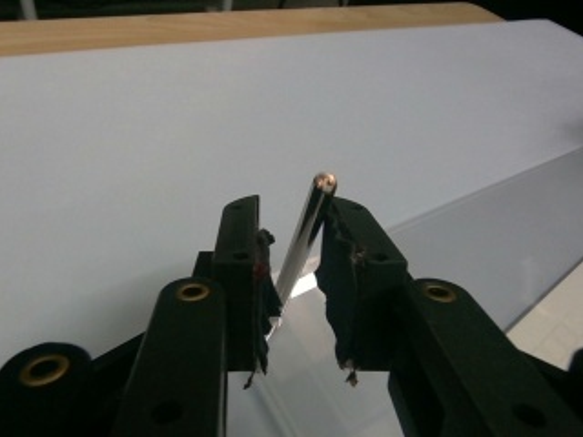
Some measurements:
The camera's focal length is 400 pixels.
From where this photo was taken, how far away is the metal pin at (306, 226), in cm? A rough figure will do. In this image, the depth of the metal pin at (306, 226) is roughly 10 centimetres.
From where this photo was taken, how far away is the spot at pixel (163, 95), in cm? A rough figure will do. In this image, the depth of the spot at pixel (163, 95) is roughly 22 centimetres.
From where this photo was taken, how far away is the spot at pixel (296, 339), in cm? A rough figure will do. In this image, the depth of the spot at pixel (296, 339) is roughly 14 centimetres.
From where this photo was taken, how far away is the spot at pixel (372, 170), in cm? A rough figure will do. In this image, the depth of the spot at pixel (372, 170) is roughly 23 centimetres.
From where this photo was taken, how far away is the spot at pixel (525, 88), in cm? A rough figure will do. In this image, the depth of the spot at pixel (525, 88) is roughly 36 centimetres.
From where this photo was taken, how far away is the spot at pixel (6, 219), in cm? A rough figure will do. In this image, the depth of the spot at pixel (6, 219) is roughly 14 centimetres.
